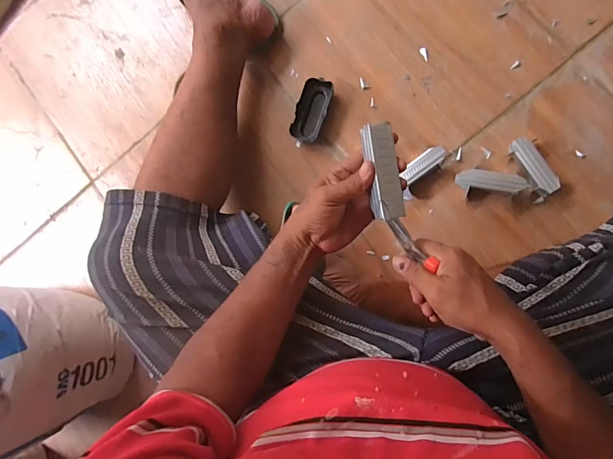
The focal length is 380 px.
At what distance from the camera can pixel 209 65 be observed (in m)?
0.62

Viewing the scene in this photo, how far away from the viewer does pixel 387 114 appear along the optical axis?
647mm

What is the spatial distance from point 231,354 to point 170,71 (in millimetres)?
583

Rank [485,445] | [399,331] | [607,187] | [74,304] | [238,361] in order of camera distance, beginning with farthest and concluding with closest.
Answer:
[74,304] > [607,187] > [399,331] > [238,361] > [485,445]

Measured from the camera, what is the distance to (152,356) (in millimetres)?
501

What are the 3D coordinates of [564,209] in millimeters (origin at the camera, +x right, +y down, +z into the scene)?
(410, -32, 569)

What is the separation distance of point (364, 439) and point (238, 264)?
0.29 m

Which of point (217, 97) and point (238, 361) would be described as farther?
point (217, 97)

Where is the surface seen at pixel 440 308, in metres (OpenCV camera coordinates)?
(0.137, 0.081, 0.376)

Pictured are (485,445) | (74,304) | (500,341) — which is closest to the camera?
(485,445)

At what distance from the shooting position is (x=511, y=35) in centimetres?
61.2

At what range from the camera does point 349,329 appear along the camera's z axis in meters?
0.48

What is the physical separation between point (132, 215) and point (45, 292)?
0.822 ft

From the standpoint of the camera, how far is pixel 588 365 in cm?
41.9

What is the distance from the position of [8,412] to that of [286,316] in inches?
14.80

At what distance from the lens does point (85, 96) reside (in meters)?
0.79

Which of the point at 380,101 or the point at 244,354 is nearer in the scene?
the point at 244,354

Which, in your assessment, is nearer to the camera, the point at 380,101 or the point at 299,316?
the point at 299,316

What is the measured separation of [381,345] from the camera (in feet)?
1.53

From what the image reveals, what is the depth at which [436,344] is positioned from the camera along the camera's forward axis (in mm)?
453

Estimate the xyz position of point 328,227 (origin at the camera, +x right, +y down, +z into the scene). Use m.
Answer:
(0.028, -0.003, 0.455)

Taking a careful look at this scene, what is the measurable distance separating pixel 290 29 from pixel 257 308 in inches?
20.74

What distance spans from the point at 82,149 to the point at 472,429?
31.82 inches
